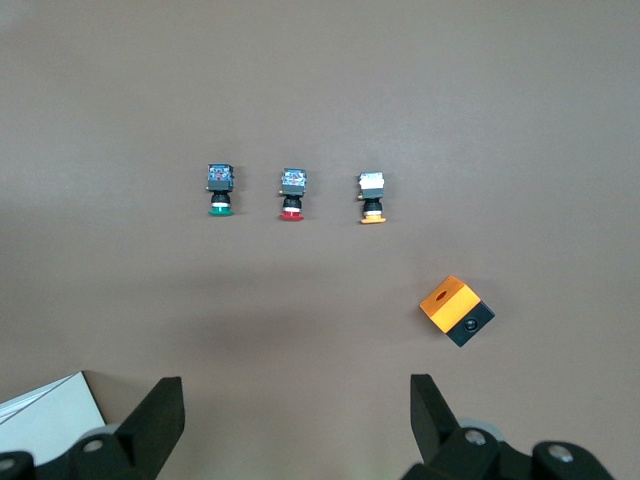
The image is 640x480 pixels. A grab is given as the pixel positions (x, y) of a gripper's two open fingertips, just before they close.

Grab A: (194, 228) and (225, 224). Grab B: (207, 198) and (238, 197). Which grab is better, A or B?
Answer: B

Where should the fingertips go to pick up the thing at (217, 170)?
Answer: [[205, 189], [240, 191]]

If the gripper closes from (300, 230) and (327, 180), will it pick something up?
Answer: No

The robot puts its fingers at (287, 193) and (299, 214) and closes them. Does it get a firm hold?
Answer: No

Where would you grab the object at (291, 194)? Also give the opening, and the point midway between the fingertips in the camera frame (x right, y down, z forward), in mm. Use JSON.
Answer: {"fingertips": [[276, 195], [311, 196]], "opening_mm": 55, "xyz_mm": [-45, -73, 618]}

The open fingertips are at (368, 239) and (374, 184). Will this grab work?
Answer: No

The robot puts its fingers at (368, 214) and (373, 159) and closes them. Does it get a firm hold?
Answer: No

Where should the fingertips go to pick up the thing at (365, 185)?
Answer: [[354, 198], [387, 197]]

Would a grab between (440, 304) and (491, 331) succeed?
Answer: No

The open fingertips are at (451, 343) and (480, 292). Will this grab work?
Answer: Yes

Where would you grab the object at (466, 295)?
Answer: [[435, 330], [487, 301]]

